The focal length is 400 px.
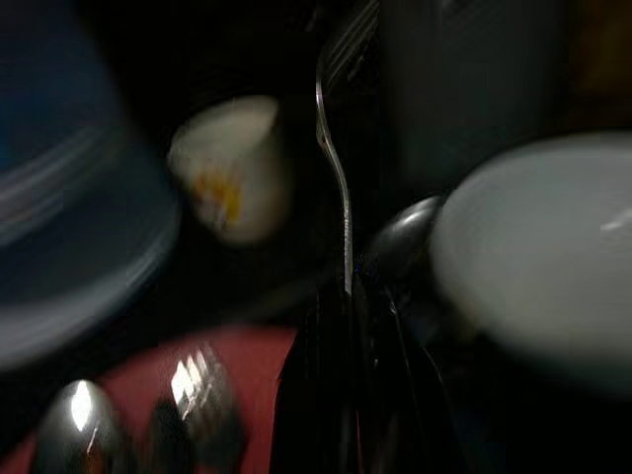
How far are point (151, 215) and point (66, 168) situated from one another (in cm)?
8.4

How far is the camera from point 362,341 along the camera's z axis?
80 mm

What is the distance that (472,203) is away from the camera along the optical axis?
0.24m

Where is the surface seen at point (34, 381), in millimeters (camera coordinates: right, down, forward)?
(-200, 103, 282)

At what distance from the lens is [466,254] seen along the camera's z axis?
0.740ft

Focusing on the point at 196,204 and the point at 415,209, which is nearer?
the point at 415,209

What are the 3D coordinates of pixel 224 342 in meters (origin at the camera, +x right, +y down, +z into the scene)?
(-0.050, 0.057, 0.214)

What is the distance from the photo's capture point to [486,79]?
0.26 metres

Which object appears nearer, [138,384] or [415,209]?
[138,384]

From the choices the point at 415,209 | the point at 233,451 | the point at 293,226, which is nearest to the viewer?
the point at 233,451

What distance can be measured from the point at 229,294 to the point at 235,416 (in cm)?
12.3

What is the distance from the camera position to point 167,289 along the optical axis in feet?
1.05

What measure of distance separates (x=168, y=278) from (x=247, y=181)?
0.11m

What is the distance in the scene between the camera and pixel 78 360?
0.944 ft

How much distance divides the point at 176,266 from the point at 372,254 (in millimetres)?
177

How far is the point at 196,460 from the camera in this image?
173 mm

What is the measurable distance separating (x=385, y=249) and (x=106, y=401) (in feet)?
0.58

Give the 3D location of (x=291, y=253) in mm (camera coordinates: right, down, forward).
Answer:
(-22, 14, 314)

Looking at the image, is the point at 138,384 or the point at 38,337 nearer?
the point at 138,384

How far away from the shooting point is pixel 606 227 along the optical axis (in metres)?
0.23

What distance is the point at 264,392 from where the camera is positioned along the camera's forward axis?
0.19 m

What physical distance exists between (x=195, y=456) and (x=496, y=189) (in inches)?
8.46

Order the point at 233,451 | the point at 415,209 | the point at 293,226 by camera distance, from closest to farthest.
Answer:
the point at 233,451
the point at 415,209
the point at 293,226
